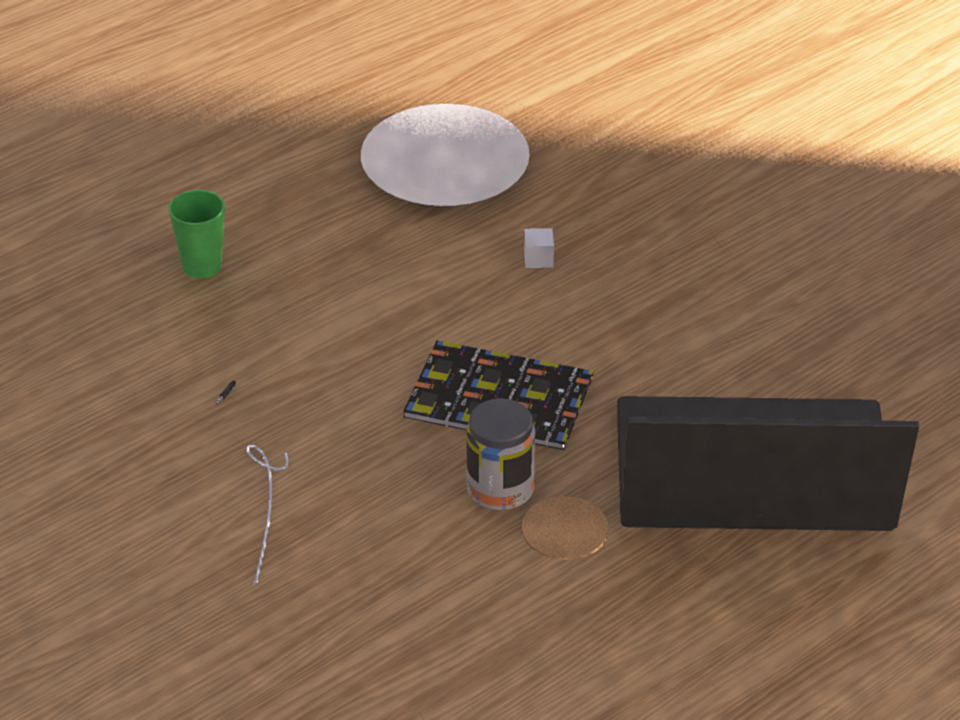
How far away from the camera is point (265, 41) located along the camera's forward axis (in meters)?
3.697

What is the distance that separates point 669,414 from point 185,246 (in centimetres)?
65.5

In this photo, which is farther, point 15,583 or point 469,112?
point 469,112

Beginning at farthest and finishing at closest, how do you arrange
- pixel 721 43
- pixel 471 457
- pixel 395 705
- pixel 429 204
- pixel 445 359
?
pixel 721 43, pixel 429 204, pixel 445 359, pixel 471 457, pixel 395 705

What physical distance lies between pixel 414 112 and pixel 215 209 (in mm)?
384

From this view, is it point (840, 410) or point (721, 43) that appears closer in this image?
point (840, 410)

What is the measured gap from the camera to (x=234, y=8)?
3.759 meters

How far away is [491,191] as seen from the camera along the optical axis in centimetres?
341.1

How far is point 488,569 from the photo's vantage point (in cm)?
291.7

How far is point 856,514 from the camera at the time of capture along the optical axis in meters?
2.936

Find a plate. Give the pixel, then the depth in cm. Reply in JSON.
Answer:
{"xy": [445, 154], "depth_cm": 349.0}

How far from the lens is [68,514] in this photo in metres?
2.982

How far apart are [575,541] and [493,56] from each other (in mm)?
968

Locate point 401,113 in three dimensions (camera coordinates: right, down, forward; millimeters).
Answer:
(-107, -336, 3537)

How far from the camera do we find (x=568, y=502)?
9.815ft

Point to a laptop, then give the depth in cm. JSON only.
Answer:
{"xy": [761, 463], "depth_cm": 286.2}

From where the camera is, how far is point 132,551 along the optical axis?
2938 mm

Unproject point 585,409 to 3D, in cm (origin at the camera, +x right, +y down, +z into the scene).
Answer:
(12.7, 6.0, 311.7)

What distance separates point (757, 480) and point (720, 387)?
0.278 m
